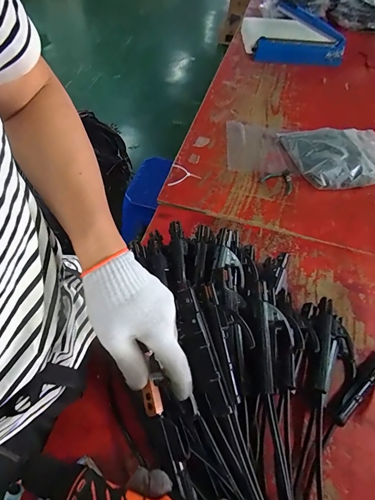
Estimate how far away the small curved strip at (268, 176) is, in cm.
96.9
